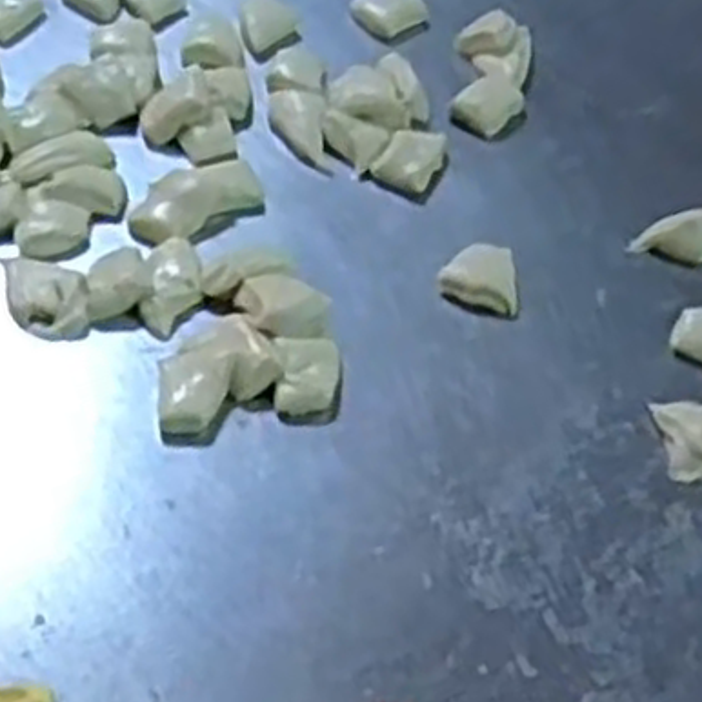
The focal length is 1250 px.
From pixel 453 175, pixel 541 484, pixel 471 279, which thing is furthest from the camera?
pixel 453 175

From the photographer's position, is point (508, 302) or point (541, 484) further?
point (508, 302)

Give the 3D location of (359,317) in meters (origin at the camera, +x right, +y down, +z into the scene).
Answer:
(0.004, -0.018, 0.675)

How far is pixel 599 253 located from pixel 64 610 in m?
0.36

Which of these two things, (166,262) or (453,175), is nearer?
(166,262)

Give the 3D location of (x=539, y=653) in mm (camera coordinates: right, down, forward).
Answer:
(80, 130, 557)

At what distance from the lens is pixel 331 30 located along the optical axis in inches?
32.51

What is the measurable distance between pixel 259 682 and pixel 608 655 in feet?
0.50

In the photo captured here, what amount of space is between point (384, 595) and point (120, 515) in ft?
0.41

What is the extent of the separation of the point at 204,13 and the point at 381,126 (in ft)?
0.52

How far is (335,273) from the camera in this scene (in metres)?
0.69

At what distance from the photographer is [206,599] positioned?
0.55 metres

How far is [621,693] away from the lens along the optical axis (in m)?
0.55

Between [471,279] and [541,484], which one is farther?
[471,279]

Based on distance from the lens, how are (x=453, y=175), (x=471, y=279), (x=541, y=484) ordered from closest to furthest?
(x=541, y=484) < (x=471, y=279) < (x=453, y=175)

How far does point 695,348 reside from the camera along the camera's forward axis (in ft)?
2.21

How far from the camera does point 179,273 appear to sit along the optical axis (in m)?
0.66

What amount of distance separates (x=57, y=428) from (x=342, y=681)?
0.609 feet

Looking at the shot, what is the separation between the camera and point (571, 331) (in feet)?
2.22

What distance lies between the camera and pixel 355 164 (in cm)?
74.2

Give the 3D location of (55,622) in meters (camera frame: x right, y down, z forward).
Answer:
(-0.127, 0.117, 0.536)

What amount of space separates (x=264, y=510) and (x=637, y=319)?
0.24 metres

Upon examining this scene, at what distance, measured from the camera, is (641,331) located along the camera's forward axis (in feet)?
2.24
